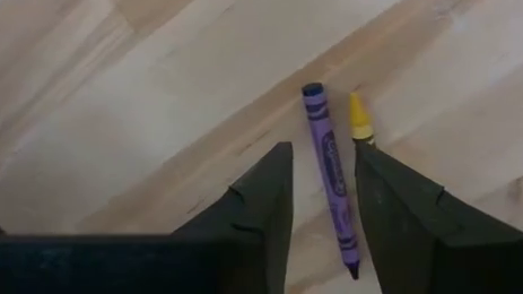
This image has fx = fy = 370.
If the items were listed from top to bottom as they appear in the image, would the yellow crayon seen at (360, 118) come after the purple crayon seen at (330, 175)?
No.

With pixel columns counted from the left edge, is the centre column minus the yellow crayon seen at (360, 118)'s column negative or positive?
Negative.

